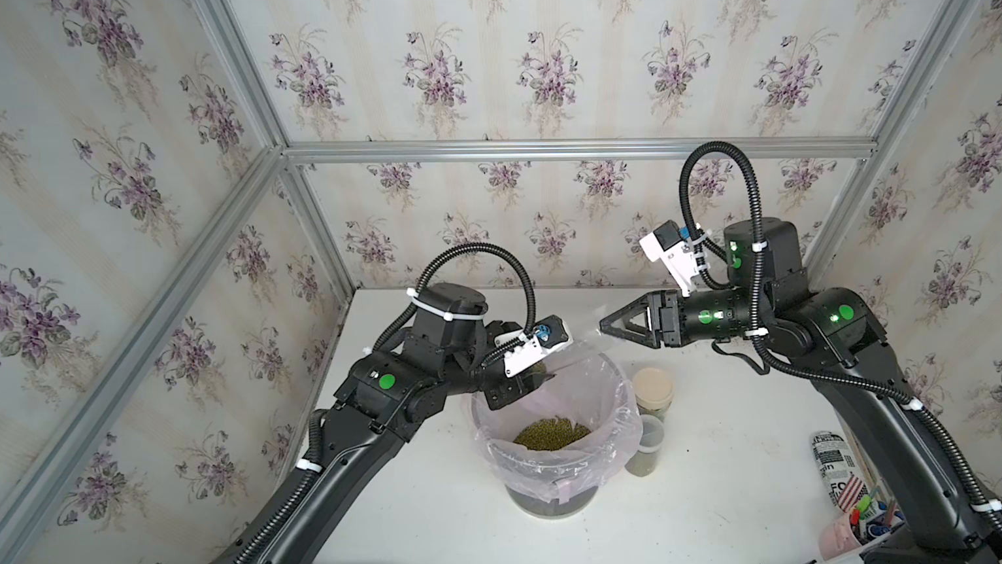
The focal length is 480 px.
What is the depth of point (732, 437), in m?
0.97
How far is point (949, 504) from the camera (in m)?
0.40
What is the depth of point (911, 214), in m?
0.92
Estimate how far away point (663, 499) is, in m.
0.89
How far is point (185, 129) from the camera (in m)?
0.75
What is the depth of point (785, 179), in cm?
106.2
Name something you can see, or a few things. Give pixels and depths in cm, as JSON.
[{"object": "open clear jar", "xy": [644, 463], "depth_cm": 92.1}, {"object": "mesh bin with plastic bag", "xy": [553, 449], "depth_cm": 66.1}, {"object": "mung beans in bin", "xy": [548, 434], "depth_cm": 93.3}, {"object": "pink pen holder cup", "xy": [839, 533], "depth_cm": 76.2}, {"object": "jar with beige lid", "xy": [654, 394], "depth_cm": 85.6}]
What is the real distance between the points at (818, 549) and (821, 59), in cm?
88.1
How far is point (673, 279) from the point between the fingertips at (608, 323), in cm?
10.6
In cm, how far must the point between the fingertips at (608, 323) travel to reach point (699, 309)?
12.2
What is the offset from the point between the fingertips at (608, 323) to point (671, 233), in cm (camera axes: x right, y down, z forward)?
6.8, -10.5, -5.5
